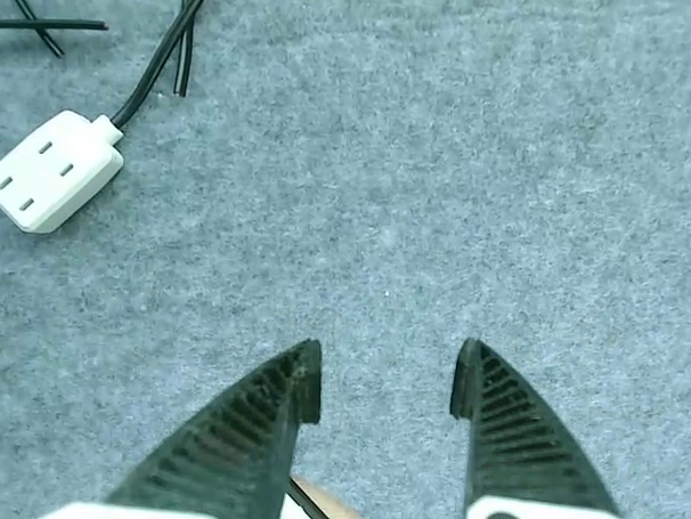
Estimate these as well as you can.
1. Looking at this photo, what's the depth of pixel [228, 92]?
About 9.4 inches.
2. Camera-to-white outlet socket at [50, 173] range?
About 8.6 inches.
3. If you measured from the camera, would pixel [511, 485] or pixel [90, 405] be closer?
Pixel [511, 485].
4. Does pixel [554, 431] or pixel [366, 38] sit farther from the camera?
Pixel [366, 38].
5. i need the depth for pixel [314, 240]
About 9.9 inches.
